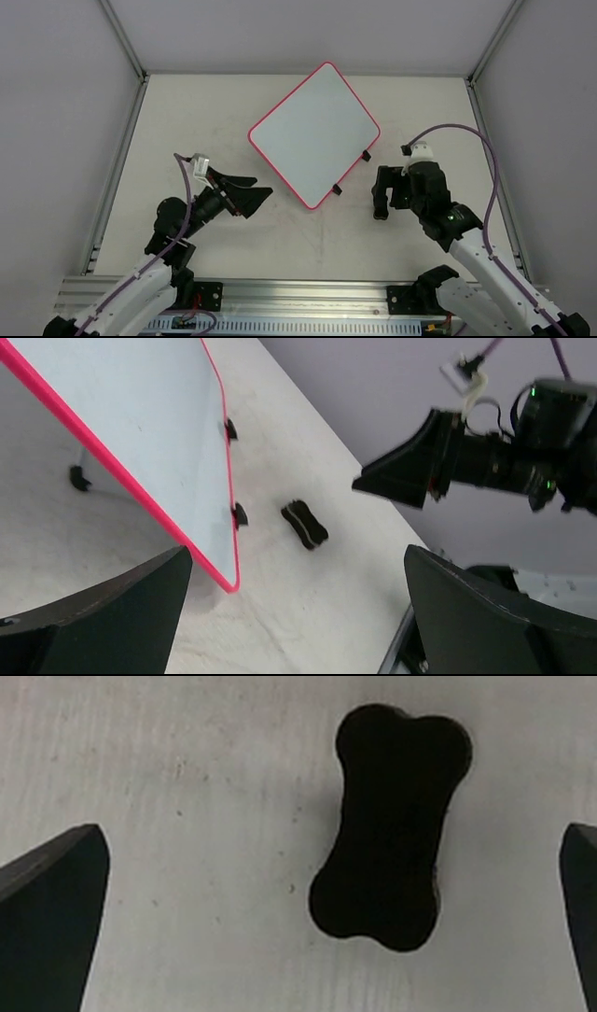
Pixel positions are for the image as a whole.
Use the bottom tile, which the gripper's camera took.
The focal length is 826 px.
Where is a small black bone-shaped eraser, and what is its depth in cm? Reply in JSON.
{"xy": [391, 824], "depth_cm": 24.4}
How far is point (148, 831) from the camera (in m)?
0.273
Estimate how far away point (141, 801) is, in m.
0.273
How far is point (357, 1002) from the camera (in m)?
0.265
